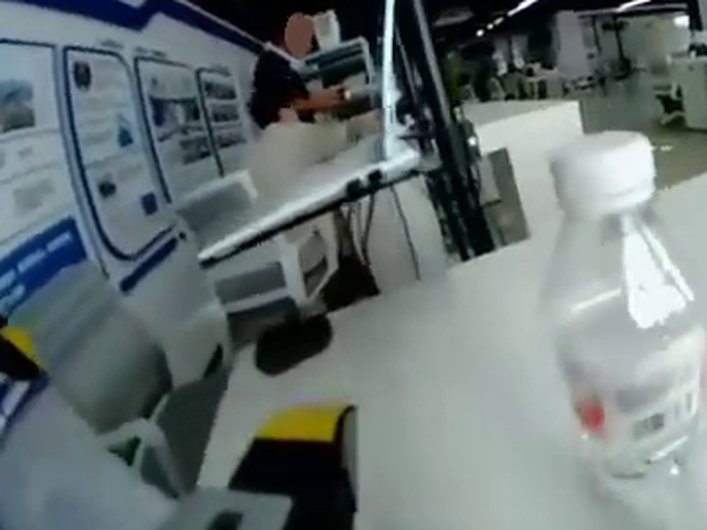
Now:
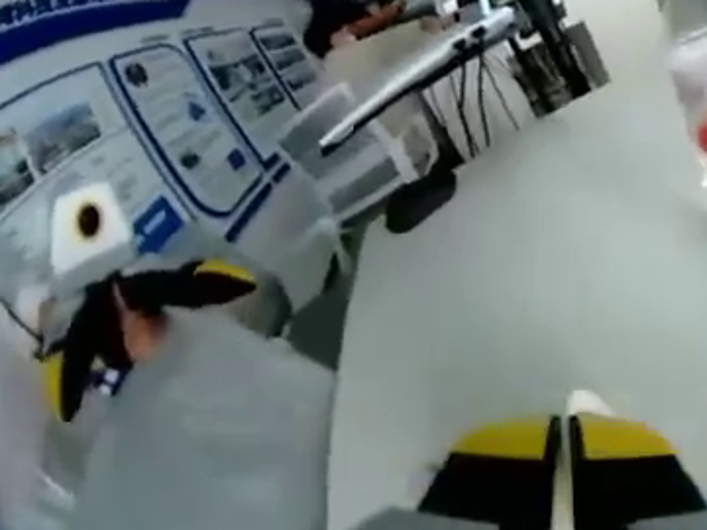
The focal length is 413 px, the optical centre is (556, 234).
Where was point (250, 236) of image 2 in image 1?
[144, 291]
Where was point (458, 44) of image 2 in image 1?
[352, 184]
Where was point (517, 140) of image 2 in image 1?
[402, 304]
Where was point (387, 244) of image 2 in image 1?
[254, 383]
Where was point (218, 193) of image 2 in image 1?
[126, 233]
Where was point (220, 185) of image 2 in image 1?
[129, 225]
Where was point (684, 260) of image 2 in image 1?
[551, 505]
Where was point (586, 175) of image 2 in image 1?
[462, 367]
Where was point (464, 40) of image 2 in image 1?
[359, 180]
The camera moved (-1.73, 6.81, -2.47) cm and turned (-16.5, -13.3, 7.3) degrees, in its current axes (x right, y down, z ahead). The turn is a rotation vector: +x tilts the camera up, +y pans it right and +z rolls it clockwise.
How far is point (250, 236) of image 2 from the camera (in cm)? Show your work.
In image 1: (144, 291)
Lens distortion: too large to triangulate
Estimated depth ~ 176.6 cm
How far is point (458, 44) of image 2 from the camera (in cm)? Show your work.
In image 1: (352, 184)
Lens distortion: too large to triangulate
Estimated depth ~ 39.8 cm
